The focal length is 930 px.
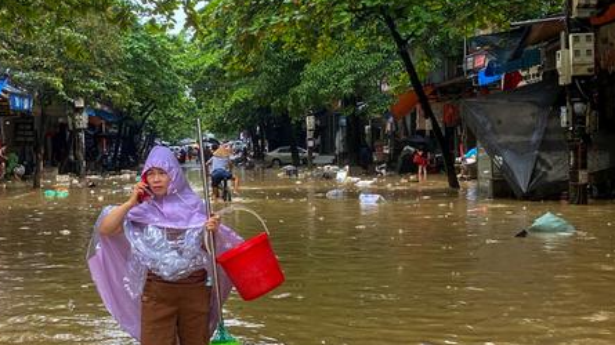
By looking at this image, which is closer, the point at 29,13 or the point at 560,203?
the point at 29,13

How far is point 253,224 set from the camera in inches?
610

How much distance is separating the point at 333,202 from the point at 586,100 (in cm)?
581

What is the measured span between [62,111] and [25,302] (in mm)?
40191

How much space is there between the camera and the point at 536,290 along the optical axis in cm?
803

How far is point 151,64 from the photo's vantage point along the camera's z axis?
140 ft

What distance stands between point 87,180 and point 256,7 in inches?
676

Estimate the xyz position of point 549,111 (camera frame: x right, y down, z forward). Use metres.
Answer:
(4.72, -1.20, 19.18)

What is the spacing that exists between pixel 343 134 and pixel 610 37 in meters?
35.8

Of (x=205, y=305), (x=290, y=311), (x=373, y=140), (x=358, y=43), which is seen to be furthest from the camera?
(x=373, y=140)

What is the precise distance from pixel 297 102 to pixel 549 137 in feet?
56.3

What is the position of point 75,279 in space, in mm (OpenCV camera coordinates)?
(-2312, 1066, 9025)

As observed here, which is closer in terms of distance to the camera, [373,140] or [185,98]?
[373,140]

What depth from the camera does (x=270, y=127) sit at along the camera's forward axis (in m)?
64.7

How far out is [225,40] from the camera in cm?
2162

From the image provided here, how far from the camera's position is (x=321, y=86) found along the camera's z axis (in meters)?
32.6

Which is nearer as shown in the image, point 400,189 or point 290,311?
point 290,311

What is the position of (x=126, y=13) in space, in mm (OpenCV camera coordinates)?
(-2742, -2421, 13945)

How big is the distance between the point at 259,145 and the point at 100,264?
208 feet

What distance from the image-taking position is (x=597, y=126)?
60.1 ft

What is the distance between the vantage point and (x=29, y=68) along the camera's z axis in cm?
3178

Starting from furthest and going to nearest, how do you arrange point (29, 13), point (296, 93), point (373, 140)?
point (373, 140)
point (296, 93)
point (29, 13)

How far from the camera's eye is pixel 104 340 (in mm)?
6136
